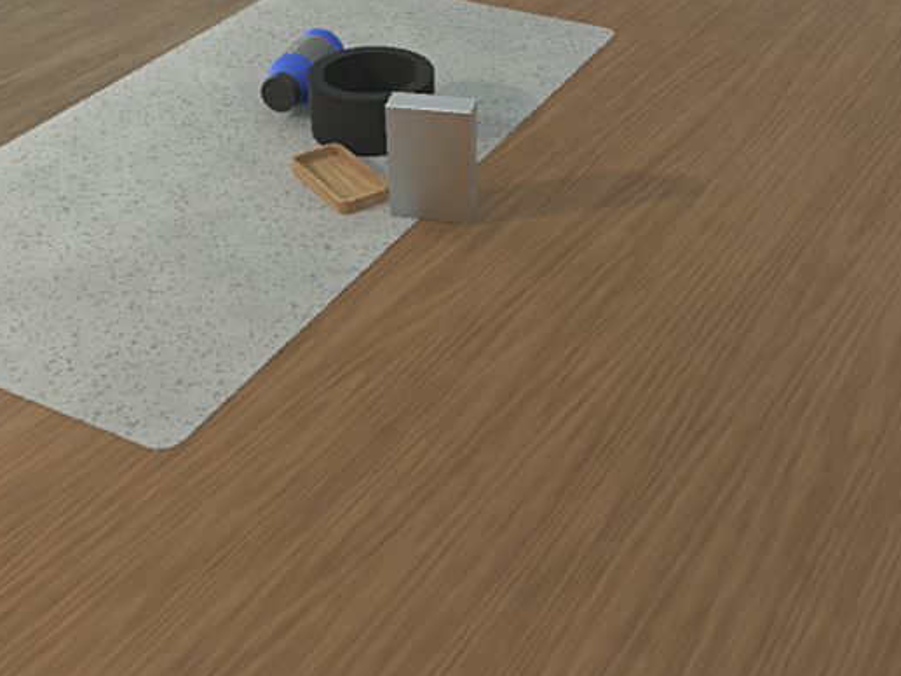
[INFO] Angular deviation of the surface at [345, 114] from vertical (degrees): 0 degrees
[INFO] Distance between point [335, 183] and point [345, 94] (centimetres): 7 centimeters
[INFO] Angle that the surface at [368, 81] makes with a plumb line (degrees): 0 degrees
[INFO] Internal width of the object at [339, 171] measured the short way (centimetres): 4 centimeters
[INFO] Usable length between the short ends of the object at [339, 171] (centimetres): 8 centimeters
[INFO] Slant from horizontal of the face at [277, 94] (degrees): 90 degrees
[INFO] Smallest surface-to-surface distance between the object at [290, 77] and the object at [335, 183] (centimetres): 7 centimeters
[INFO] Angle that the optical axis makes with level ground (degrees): 37 degrees
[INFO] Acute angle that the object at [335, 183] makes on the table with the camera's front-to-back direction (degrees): 33 degrees
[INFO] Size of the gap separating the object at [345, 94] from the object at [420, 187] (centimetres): 7 centimeters
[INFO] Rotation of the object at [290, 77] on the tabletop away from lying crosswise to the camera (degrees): 72 degrees
